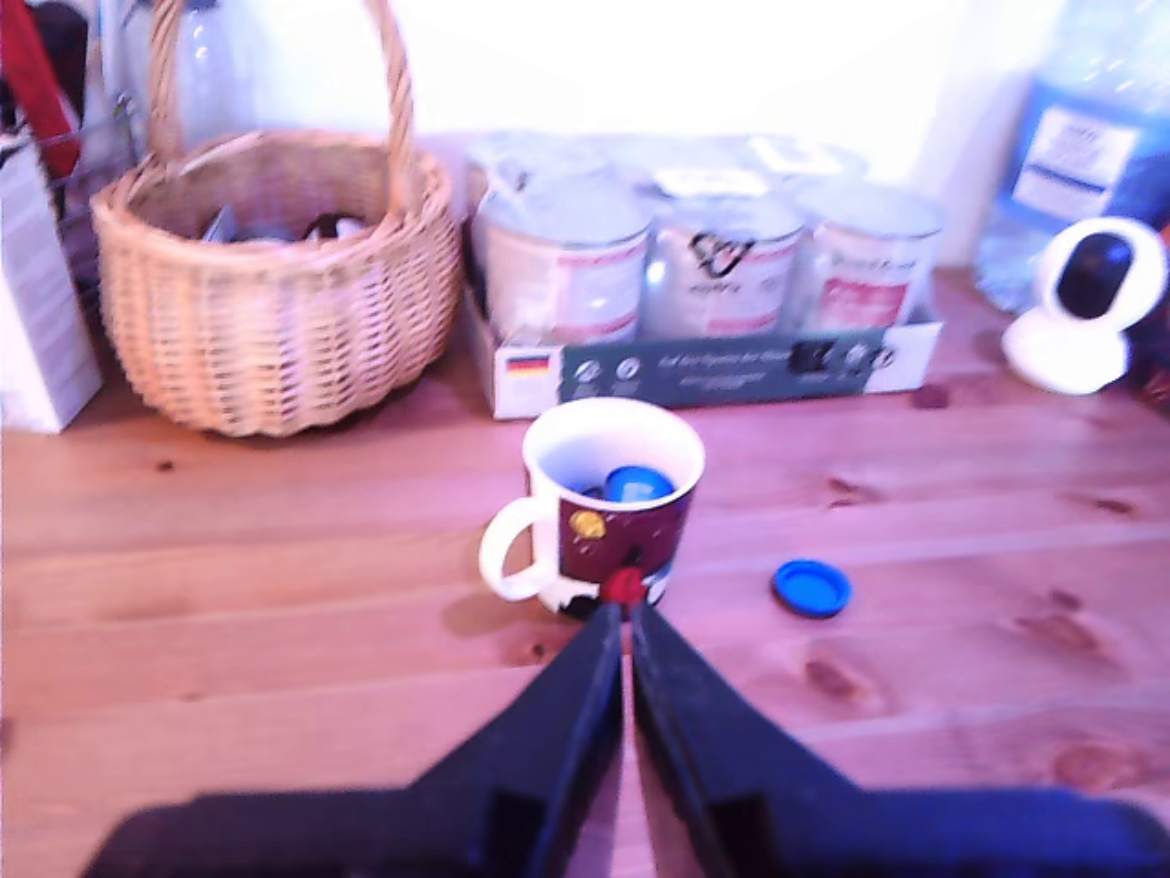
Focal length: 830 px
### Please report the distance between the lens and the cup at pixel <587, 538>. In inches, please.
14.0 inches

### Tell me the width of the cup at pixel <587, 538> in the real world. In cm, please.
7.3 centimetres

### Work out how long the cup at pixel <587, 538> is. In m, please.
0.106 metres

